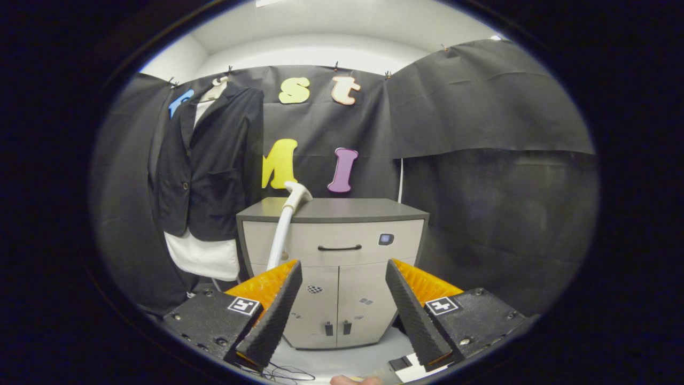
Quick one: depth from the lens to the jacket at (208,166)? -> 0.415 m
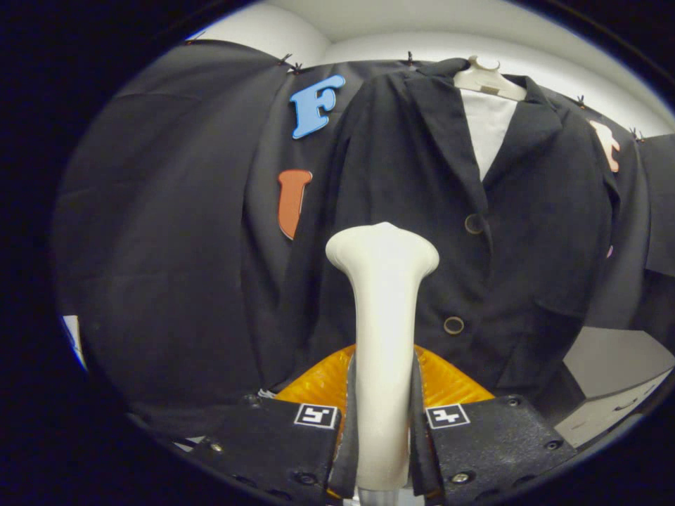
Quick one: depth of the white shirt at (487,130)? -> 0.185 m
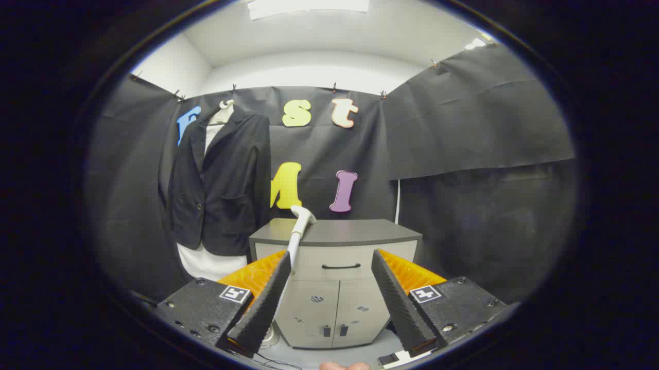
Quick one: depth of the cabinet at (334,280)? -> 0.462 m
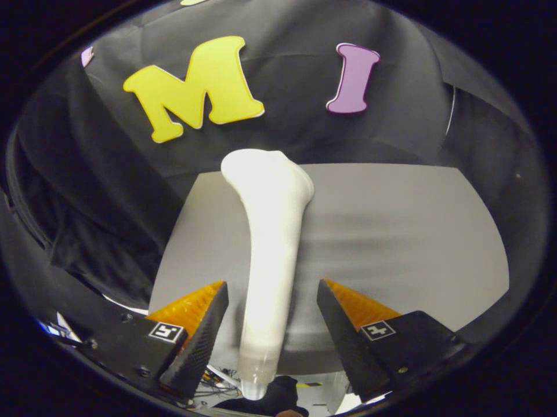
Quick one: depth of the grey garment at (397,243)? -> 0.214 m
